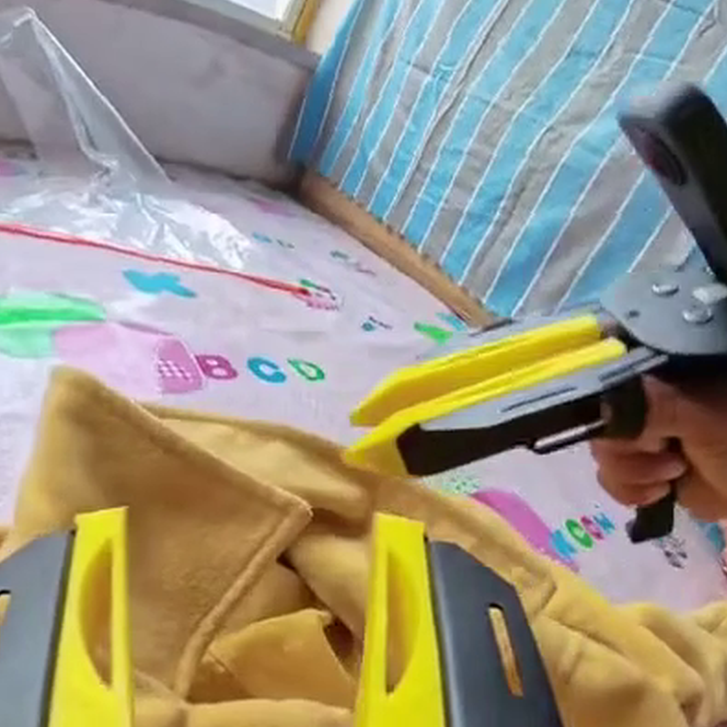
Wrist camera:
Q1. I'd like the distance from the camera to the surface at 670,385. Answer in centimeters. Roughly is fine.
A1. 19 centimeters

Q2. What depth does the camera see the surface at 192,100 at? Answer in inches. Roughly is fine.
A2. 53 inches

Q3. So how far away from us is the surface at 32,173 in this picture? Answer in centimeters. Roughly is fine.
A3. 86 centimeters

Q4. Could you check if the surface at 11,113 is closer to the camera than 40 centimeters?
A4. no

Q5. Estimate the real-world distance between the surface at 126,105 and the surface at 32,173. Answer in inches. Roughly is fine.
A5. 18 inches

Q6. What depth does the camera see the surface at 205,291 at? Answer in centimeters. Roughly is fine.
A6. 65 centimeters

